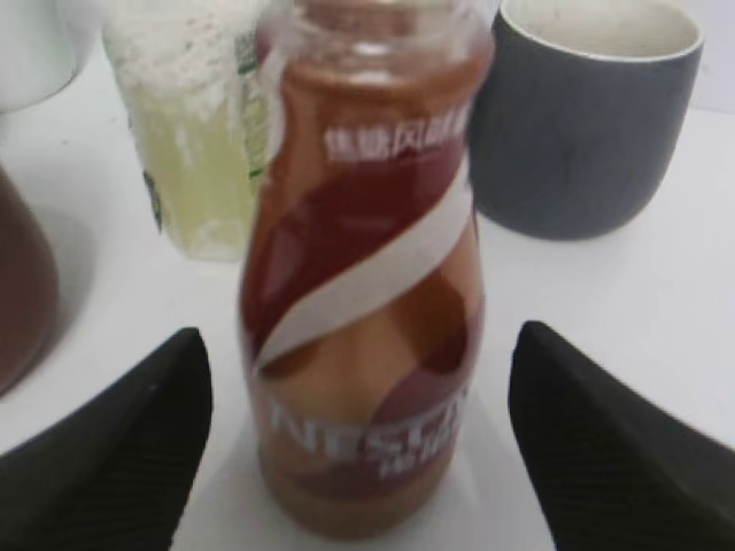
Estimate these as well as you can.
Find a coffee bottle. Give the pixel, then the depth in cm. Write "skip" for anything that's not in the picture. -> column 368, row 277, 9.3 cm
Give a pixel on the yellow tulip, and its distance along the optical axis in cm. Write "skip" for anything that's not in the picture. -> skip
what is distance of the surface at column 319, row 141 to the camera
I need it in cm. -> 8.2 cm
